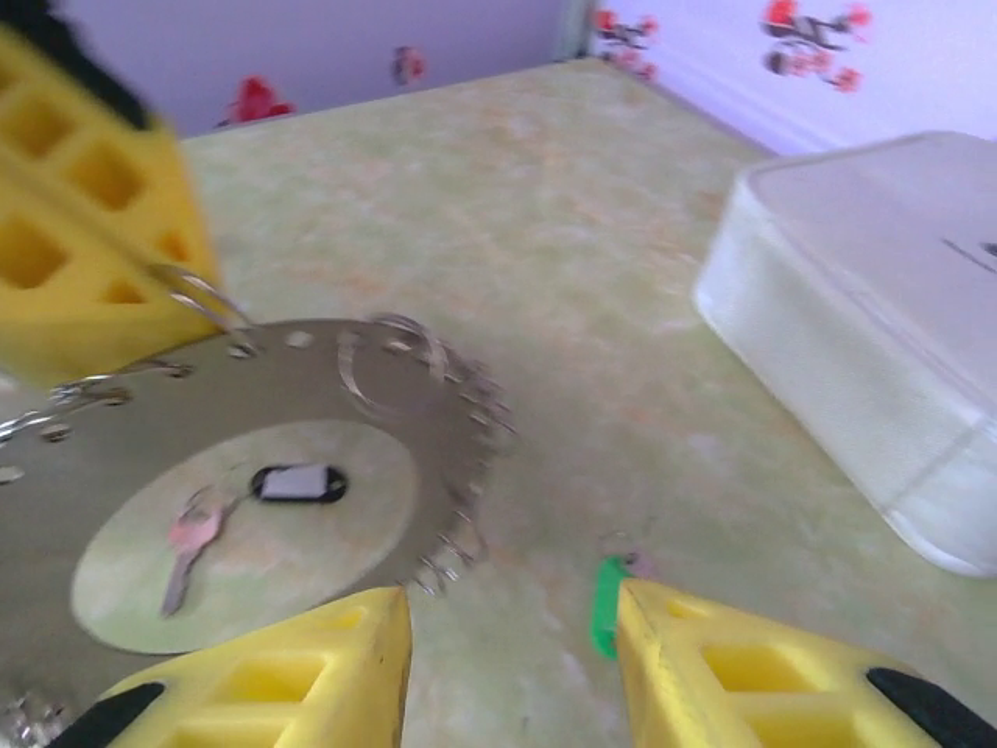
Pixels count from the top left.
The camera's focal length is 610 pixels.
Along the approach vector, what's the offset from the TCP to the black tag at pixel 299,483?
Around 188 mm.
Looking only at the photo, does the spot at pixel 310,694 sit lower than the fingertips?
Yes.
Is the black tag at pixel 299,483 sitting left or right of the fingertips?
Left.
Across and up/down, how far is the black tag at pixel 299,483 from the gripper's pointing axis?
105 mm to the left, 107 mm down.
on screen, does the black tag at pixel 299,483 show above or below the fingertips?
Above.
